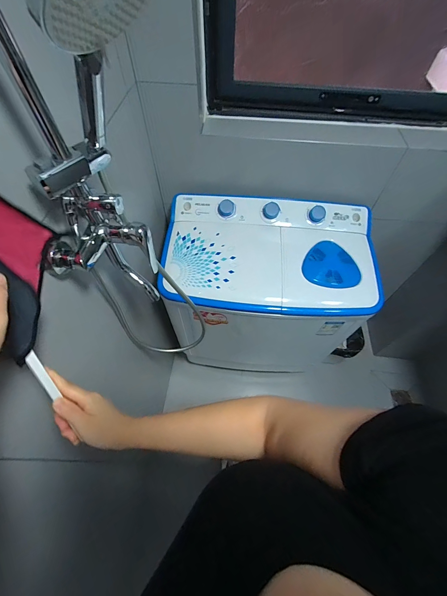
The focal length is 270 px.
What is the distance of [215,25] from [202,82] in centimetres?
13.8

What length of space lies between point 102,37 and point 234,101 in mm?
775

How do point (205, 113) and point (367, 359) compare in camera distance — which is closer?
point (205, 113)

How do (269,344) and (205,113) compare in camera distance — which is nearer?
(205,113)

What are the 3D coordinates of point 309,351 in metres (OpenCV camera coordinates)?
(0.480, 0.304, 1.502)

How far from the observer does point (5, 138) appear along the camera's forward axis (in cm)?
35.3

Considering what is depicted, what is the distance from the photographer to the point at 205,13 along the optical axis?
2.374 feet

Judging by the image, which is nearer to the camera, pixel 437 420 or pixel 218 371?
pixel 437 420

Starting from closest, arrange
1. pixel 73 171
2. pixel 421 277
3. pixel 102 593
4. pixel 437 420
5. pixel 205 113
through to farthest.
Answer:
pixel 437 420 < pixel 73 171 < pixel 102 593 < pixel 205 113 < pixel 421 277

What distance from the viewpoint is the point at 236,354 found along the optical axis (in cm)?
154.9

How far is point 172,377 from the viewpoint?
147.2 centimetres

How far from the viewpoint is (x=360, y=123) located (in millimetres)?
919

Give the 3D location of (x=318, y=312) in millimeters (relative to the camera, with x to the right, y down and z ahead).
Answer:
(288, 44, 817)

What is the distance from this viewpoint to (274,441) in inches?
12.84

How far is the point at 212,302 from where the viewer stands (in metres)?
0.842

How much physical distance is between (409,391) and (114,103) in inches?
69.67

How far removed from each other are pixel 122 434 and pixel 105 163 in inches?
16.54

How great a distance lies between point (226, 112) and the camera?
0.934m

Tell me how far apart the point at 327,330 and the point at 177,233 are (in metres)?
0.631

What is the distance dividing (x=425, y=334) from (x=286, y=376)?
822mm

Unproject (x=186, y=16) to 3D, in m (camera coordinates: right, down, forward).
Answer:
(-0.085, -0.650, 0.617)

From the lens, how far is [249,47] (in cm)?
154.4

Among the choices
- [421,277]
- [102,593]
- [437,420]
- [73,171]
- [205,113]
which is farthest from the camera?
[421,277]
